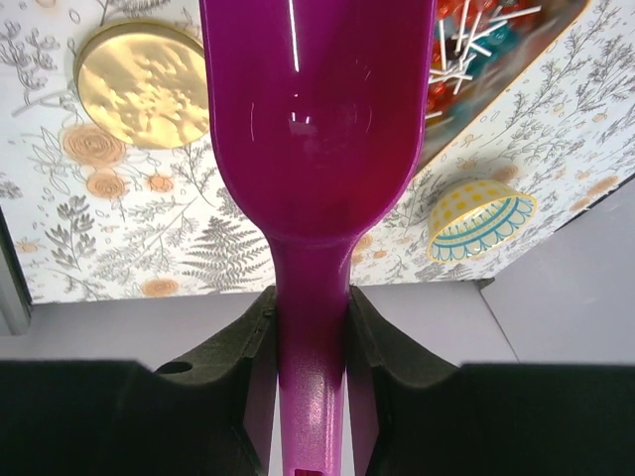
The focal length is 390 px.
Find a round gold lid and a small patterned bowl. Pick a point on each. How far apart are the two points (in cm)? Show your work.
Round gold lid: pixel (140, 69), depth ≈ 22.1 cm
Small patterned bowl: pixel (470, 230), depth ≈ 47.1 cm
Offset across the image ≈ 29.9 cm
Depth offset = 47.1 - 22.1 = 25.0 cm
Total distance = sqrt(offset across the image^2 + depth offset^2) = sqrt(29.9^2 + 25.0^2) = 39.0 cm
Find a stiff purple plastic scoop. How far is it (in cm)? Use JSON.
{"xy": [318, 83], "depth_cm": 10.4}
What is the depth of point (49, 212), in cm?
30.7
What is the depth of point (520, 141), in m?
0.40
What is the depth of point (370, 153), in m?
0.11
